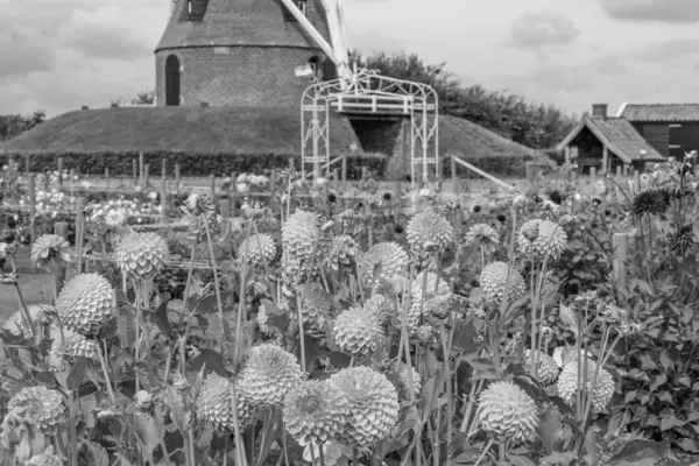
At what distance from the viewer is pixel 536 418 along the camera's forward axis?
6.97ft

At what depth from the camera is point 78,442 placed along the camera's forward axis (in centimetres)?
245

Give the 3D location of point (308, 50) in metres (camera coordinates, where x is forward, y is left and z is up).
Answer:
(38.44, 1.41, 6.23)

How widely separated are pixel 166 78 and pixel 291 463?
38.0m

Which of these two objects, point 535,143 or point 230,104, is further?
point 535,143

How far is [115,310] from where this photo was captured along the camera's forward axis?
8.05 feet

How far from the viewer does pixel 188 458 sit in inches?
80.2

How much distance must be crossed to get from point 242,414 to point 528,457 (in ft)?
2.82

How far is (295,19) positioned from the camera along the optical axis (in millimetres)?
39031

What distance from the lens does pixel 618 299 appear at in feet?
20.4

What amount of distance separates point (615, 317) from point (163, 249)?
99 centimetres

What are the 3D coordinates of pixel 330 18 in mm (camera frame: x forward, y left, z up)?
(39188, 670, 7491)

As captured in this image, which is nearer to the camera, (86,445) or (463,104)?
(86,445)

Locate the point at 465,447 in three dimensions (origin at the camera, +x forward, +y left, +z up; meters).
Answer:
(2.34, -0.24, -0.45)

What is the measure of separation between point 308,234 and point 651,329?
367 cm

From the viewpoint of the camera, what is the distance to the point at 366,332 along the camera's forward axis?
6.96 ft

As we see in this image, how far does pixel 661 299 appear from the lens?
5824 mm

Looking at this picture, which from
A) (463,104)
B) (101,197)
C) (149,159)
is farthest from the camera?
(463,104)

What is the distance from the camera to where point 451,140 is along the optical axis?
37375 millimetres

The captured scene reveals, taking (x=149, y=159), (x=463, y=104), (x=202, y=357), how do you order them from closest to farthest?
(x=202, y=357) → (x=149, y=159) → (x=463, y=104)

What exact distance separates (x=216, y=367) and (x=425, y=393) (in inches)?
19.7

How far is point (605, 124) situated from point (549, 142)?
1376cm
